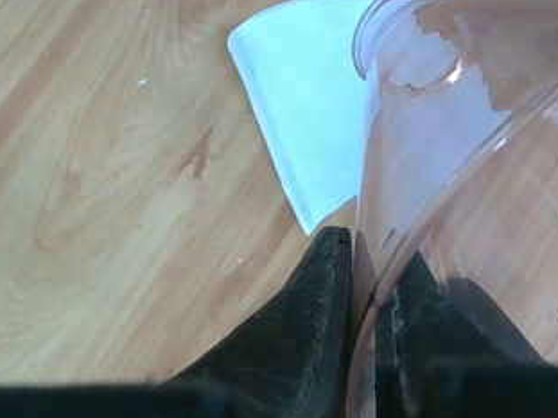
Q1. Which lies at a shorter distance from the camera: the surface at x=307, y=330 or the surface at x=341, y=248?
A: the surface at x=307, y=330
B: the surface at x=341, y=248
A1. A

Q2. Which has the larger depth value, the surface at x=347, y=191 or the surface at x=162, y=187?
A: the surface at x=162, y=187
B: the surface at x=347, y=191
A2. B

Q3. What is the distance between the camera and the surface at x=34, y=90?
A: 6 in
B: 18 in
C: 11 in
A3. C

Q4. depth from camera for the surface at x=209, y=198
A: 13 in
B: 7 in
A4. A

